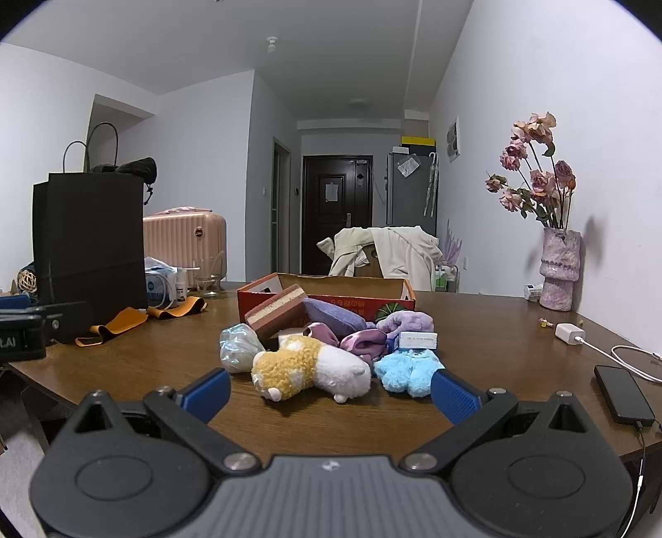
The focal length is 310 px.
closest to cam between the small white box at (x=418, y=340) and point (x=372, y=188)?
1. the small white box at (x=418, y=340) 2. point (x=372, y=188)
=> 1
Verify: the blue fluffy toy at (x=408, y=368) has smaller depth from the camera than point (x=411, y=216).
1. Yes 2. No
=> 1
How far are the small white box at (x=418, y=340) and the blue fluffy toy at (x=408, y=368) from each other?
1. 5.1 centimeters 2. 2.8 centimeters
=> 1
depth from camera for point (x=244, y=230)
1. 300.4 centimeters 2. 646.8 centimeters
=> 1
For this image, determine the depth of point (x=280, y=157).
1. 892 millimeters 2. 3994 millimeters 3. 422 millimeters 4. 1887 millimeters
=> 2
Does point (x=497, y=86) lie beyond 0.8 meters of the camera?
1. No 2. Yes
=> 2
